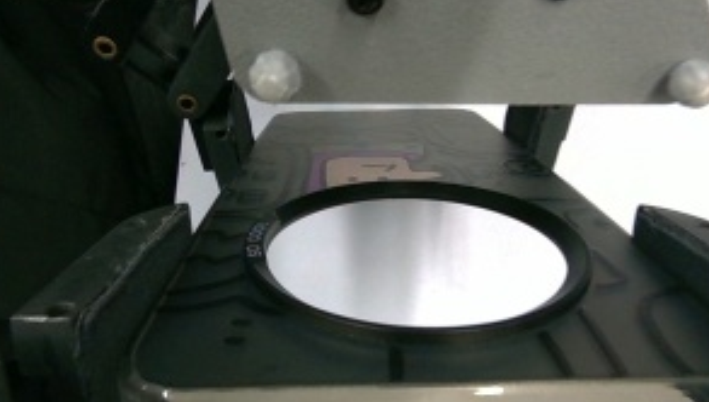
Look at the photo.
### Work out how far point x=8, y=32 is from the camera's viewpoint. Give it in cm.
About 28.2 centimetres.

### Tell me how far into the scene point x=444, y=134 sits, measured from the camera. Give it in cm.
Roughly 17.4 centimetres from the viewpoint.

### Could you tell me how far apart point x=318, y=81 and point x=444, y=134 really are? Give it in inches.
They're about 4.3 inches apart.

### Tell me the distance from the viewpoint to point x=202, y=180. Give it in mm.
Depth: 222 millimetres.

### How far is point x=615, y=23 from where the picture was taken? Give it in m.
Point x=615, y=23 sits about 0.063 metres away.

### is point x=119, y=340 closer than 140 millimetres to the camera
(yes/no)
Yes

